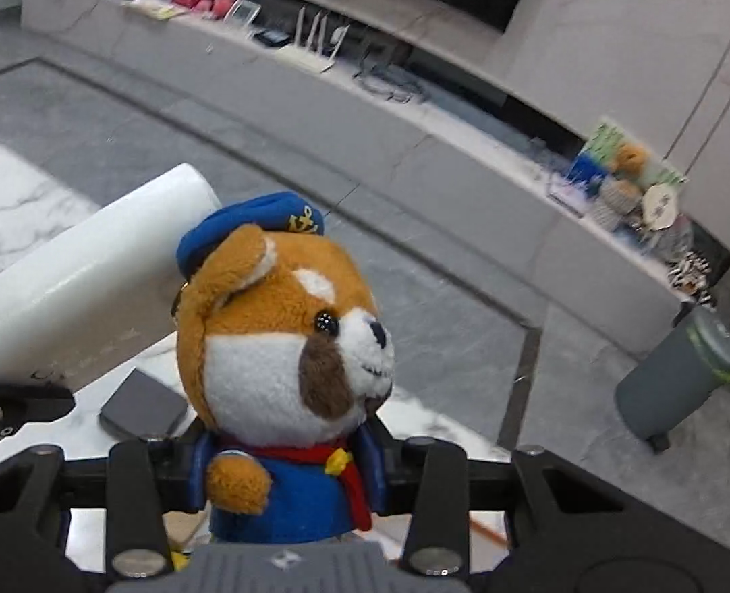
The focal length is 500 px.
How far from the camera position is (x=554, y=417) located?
1295 mm

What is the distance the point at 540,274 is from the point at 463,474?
1.706 meters

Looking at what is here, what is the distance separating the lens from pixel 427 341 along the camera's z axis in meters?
1.303

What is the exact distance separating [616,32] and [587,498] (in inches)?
67.45

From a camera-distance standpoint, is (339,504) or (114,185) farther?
(114,185)

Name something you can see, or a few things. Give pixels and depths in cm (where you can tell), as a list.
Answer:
- long TV bench (365,111): 153.1 cm
- white cylinder (74,301)
- marble table (14,206): 61.8 cm
- grey bin (683,374)
- dark grey flat box (146,402): 48.1 cm
- plush dog (285,328): 10.2 cm

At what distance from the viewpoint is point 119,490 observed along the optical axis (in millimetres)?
68

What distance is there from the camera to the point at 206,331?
10.4 cm

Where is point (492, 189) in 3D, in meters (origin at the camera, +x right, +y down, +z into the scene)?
(0.430, -0.351, 1.563)

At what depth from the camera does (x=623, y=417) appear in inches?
55.85

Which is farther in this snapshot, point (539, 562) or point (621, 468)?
point (621, 468)

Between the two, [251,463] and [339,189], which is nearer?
[251,463]

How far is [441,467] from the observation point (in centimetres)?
8.8

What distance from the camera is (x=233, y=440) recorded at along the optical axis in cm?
10.5

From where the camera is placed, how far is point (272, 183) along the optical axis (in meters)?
1.520

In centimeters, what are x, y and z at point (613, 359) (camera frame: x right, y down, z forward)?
(92.0, 23.0, 161.5)

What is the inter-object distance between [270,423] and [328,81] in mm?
1583

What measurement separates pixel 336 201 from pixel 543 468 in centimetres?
154.8
